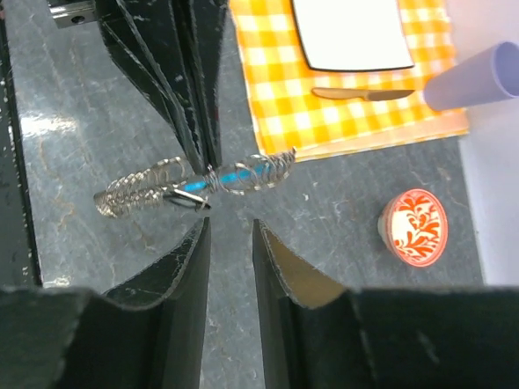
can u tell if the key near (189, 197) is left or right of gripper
left
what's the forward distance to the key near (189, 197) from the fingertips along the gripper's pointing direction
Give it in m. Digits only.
0.026
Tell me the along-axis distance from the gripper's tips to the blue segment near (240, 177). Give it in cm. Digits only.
3.0
